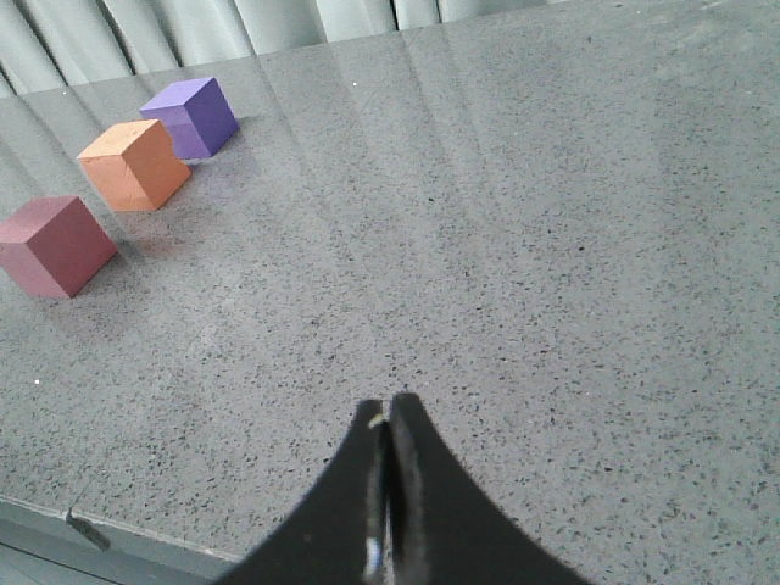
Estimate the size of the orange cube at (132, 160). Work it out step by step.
True span: about 8.6 cm
Edge pixels: (110, 128), (162, 204)
Span in the image = sqrt((162 - 110)^2 + (204 - 128)^2) = 92 px
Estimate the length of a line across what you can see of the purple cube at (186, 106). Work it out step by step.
True span: about 8.1 cm
Edge pixels: (168, 85), (221, 146)
Span in the image = sqrt((221 - 168)^2 + (146 - 85)^2) = 81 px
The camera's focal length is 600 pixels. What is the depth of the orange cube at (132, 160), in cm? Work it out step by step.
Depth = focal length * true span / span in the image = 600 * 8.6 / 92 = 56.1 cm
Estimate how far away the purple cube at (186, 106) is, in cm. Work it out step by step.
Depth = focal length * true span / span in the image = 600 * 8.1 / 81 = 60.0 cm
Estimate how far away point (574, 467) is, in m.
0.259
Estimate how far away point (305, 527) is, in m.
0.072
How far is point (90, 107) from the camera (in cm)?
86.1
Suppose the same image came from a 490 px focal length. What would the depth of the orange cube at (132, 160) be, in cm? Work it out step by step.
Depth = focal length * true span / span in the image = 490 * 8.6 / 92 = 45.8 cm
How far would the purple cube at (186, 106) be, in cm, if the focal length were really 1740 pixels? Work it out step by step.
Depth = focal length * true span / span in the image = 1740 * 8.1 / 81 = 174.0 cm
